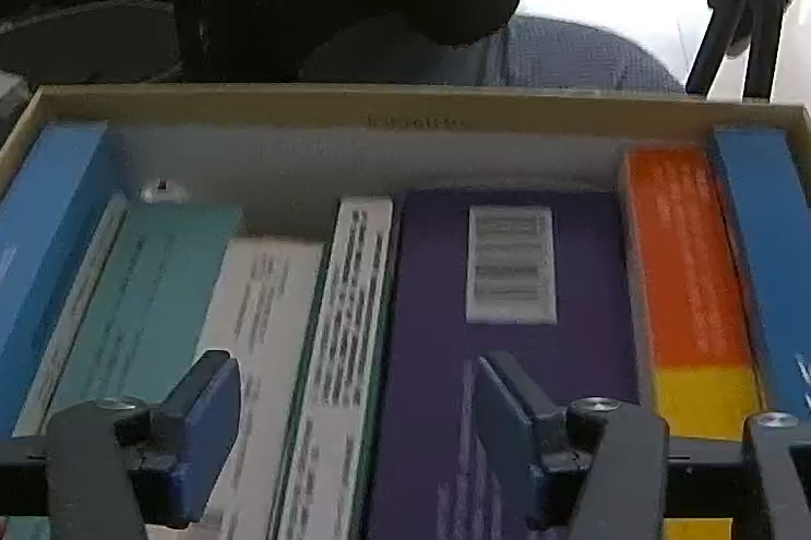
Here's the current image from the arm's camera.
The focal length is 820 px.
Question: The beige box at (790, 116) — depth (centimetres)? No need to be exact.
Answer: 21 centimetres

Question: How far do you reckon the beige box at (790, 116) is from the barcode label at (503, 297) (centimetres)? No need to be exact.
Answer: 10 centimetres

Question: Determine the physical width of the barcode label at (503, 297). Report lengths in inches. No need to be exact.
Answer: 1 inch

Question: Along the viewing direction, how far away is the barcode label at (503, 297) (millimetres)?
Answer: 211 millimetres

